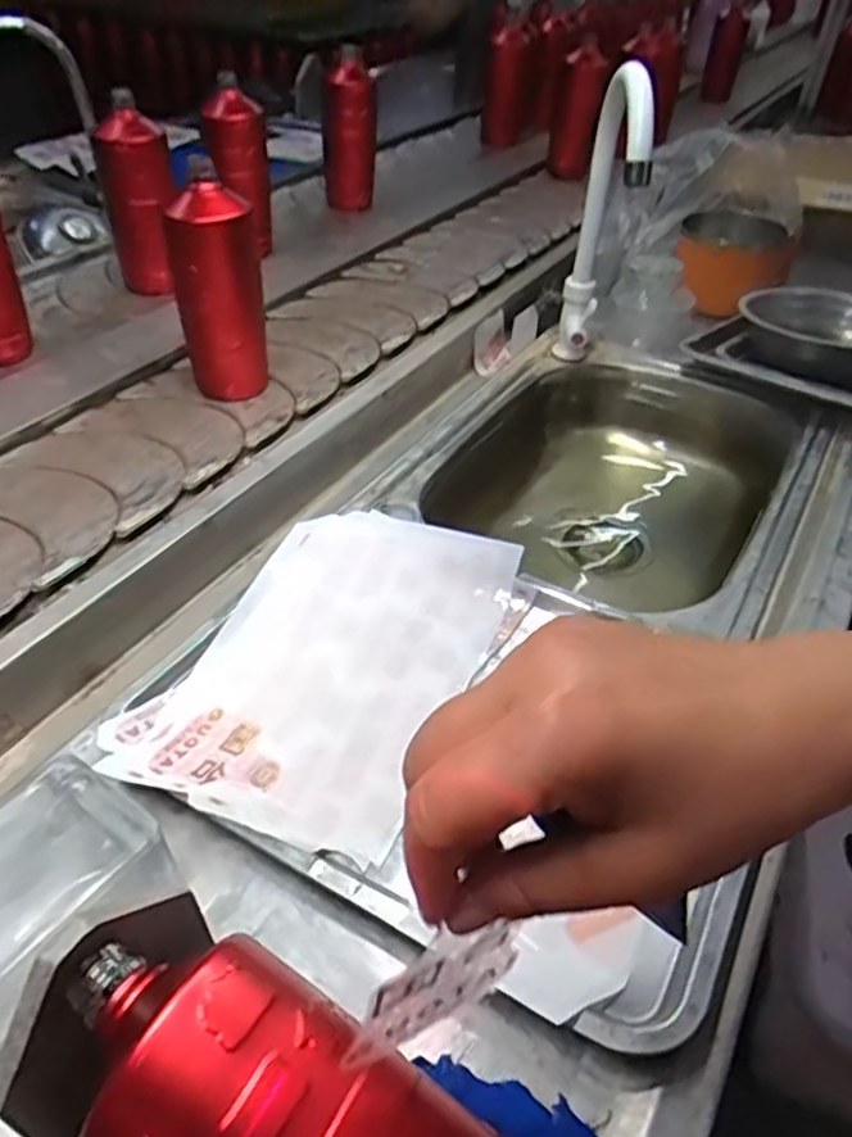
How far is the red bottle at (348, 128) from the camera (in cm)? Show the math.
Opposite edges: (348, 44), (348, 212)
Physical span ~ 25.2 cm
Span in pixels = 212 - 44 = 168 px
Focal length ~ 790 px
Depth = focal length * physical span / span in pixels = 790 * 25.2 / 168 = 118.5 cm
